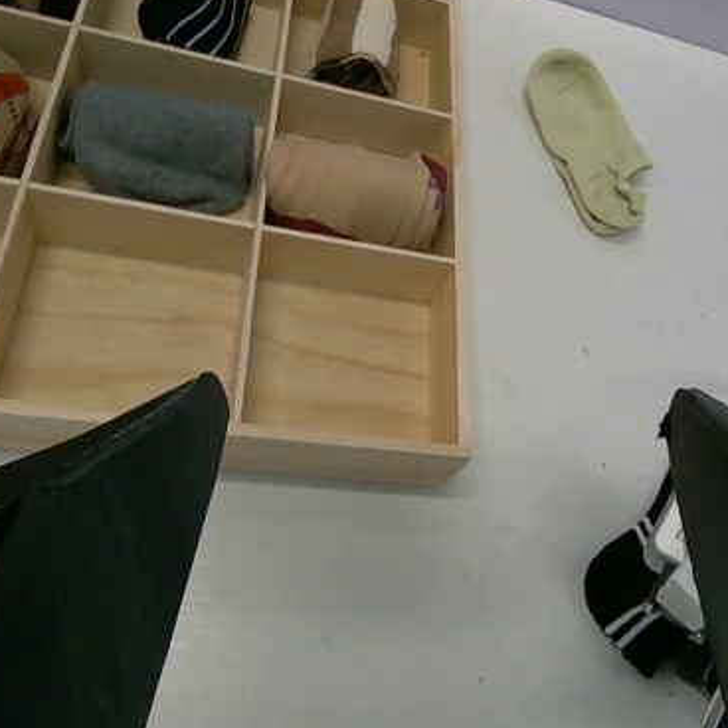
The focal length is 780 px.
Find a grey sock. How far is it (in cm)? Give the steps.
Position in the image: (143, 145)
Edge pixels: (66, 129), (252, 166)
Span in the image = sqrt((252 - 66)^2 + (166 - 129)^2) = 190 px
Real span ≈ 9.5 cm
Distance = focal length * real span / span in the image = 780 * 9.5 / 190 = 39.0 cm
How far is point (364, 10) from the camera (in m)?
0.496
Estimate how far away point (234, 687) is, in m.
0.340
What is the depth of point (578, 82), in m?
0.599
